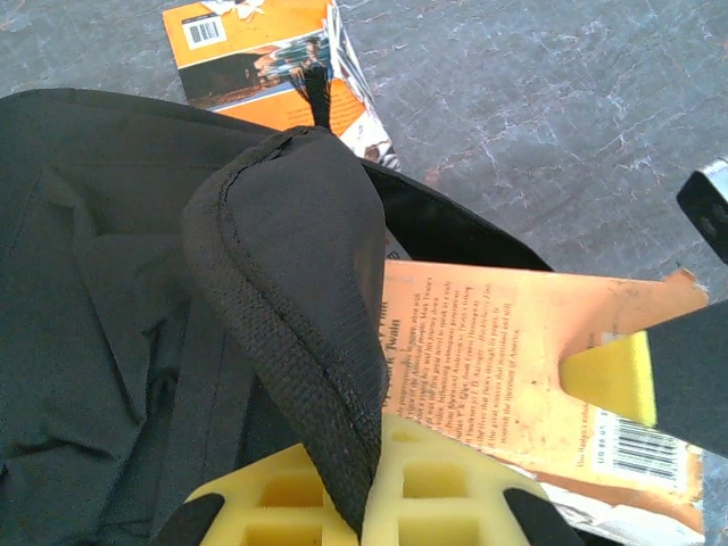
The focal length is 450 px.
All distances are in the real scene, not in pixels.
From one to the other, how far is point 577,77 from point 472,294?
13.61 inches

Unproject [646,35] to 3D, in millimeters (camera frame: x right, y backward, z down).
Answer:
(301, -463, -249)

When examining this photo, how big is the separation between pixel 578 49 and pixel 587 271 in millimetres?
235

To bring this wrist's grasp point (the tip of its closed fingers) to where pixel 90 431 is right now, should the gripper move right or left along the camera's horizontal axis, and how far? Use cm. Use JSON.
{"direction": "left", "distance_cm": 15.2}

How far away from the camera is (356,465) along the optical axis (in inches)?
2.73

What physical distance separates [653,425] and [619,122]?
14.65 inches

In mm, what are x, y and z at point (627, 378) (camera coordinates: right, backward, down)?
(104, -171, 40)

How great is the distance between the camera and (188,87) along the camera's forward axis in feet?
1.33

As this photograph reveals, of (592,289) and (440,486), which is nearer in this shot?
(440,486)

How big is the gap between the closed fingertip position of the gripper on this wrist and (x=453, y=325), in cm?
13.2

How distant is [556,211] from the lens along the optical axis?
0.41 metres

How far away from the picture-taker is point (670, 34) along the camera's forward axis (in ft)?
1.53

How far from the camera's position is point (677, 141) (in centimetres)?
43.6

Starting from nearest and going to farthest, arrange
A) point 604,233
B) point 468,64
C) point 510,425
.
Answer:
point 510,425
point 604,233
point 468,64

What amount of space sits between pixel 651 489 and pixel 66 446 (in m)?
0.29

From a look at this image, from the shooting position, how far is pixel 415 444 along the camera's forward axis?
78 mm

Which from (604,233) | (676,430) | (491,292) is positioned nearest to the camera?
(676,430)

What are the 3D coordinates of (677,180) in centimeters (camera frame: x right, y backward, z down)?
(30.7, -42.6, -9.0)

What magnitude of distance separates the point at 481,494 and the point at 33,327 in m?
0.30

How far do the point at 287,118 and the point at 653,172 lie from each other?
0.35m

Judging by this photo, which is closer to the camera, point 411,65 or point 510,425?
point 510,425

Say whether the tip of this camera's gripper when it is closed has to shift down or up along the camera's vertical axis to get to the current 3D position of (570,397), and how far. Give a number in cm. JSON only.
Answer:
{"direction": "down", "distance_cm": 1.9}

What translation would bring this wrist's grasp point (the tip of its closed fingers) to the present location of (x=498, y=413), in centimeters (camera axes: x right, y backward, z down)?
(6.1, -10.5, 2.7)

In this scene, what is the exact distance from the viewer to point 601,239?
1.331 feet

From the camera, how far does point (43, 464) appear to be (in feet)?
0.81

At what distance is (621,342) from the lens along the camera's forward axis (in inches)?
6.85

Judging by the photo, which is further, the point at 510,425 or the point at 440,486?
the point at 510,425
